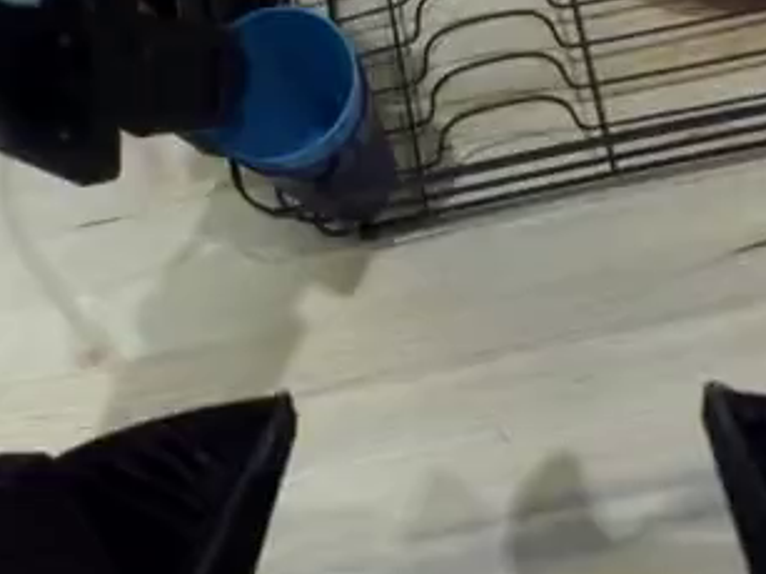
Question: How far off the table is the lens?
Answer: 503 mm

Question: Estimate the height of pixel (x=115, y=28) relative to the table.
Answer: 240 mm

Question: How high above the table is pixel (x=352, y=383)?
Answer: 0 mm

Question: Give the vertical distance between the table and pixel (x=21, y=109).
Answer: 236 mm

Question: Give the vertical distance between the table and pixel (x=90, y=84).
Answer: 238 mm

